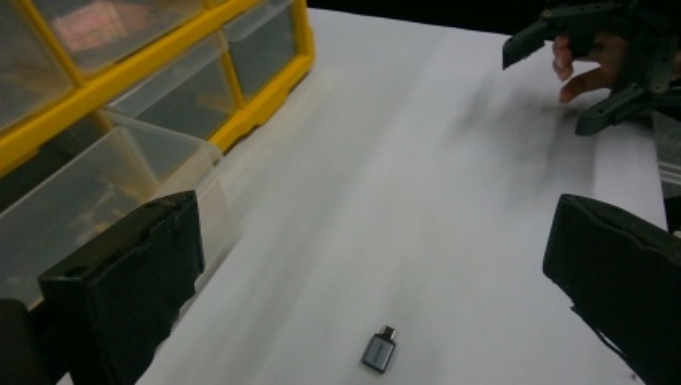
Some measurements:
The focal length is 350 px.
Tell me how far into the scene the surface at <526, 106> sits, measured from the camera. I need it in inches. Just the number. 14.5
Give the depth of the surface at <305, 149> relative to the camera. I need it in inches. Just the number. 13.4
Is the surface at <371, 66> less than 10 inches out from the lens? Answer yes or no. No
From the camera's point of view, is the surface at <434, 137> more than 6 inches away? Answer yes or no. Yes
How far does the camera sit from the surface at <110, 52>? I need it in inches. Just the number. 8.5
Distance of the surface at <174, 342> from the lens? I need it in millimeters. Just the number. 223
